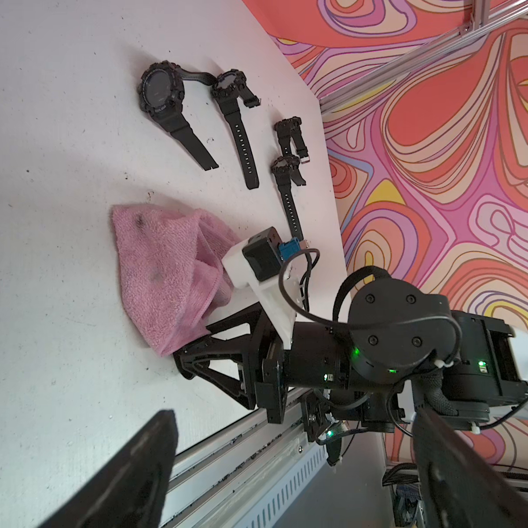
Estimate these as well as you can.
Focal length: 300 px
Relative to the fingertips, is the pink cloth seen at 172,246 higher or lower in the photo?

The pink cloth seen at 172,246 is higher in the photo.

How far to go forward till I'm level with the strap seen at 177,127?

Looks like 0.292 m.

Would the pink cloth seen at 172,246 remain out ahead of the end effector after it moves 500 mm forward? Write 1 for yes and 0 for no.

0

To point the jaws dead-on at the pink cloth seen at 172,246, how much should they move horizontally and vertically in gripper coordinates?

The alignment correction needed for the pink cloth seen at 172,246 in the end effector's frame is 0.110 m left and 0.024 m down.

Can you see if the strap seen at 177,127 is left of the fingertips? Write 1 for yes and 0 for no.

1

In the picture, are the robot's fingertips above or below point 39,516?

The robot's fingertips appear above point 39,516 in the picture.

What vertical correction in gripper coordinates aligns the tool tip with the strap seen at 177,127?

The TCP, moving up or down in the end effector's frame to center on the strap seen at 177,127, needs to go 0.063 m up.

